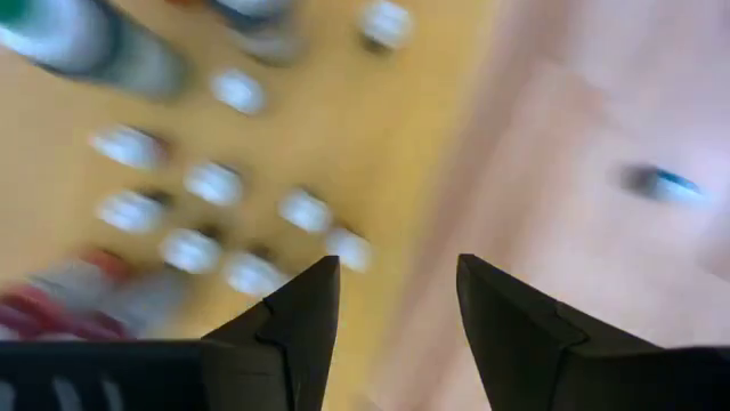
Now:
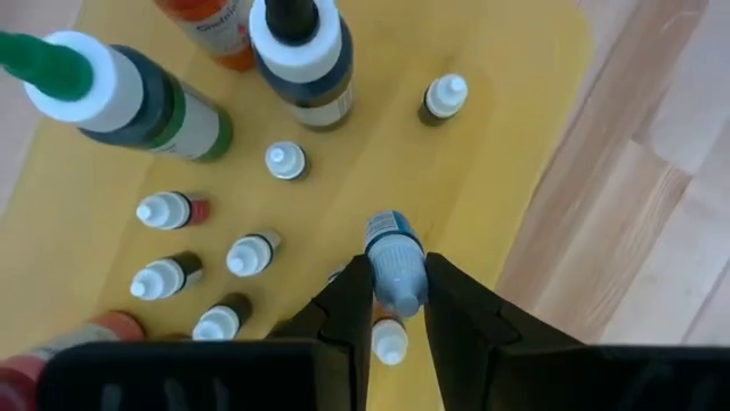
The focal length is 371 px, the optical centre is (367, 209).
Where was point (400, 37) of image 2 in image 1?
out of view
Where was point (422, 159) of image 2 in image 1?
[370, 87]
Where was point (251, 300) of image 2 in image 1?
[222, 228]
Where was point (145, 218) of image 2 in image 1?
[111, 154]
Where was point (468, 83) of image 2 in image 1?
[409, 11]
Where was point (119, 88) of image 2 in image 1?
[69, 18]
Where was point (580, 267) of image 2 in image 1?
[514, 179]
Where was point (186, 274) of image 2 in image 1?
[158, 206]
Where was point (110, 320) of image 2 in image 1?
[90, 254]
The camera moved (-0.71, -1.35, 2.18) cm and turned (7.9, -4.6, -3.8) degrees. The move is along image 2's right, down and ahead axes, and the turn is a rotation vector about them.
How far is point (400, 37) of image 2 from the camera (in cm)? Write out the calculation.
Same point in image 1: out of view, so can't triangulate
Depth ≈ 20.3 cm
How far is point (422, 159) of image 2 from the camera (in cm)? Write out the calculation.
Same point in image 1: (370, 87)
Lens distortion: small
With the camera's turn undone = (370, 87) rotated by (-7.9, 4.6, 3.8) degrees = (405, 143)
Disparity in x = 405 − 422 = -17 px
Pixels from centre = 405 − 367 = 38 px
Depth = (focal length × move right − pixels from centre × move ahead) ÷ disparity = (371 × (-0.71) − 38 × 2.18) ÷ (-17) = (-263.41 − 82.84) ÷ (-17) = -346.25 ÷ (-17) = 20.4 cm
